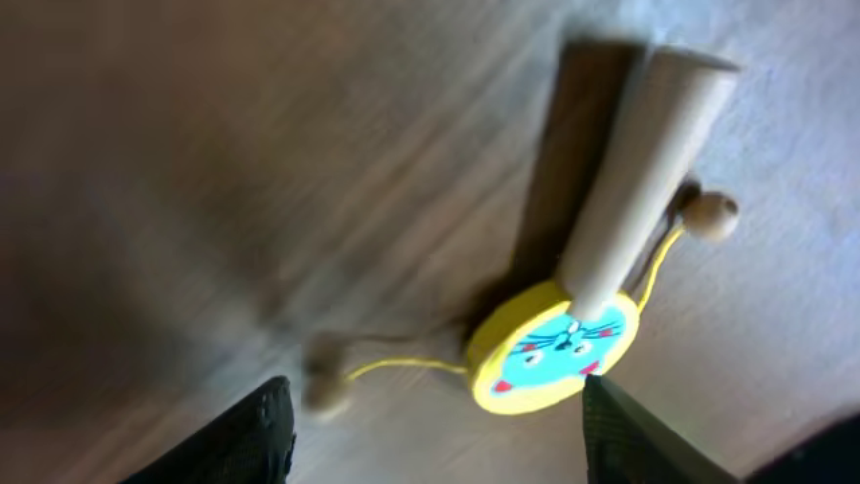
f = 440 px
The wooden handle seen at (681, 82) appears at a camera distance of 7.4 cm.
The true length of the wooden handle seen at (681, 82), not its pixel size, is 5.4 cm.
The breadth of the wooden handle seen at (681, 82) is about 1.5 cm.
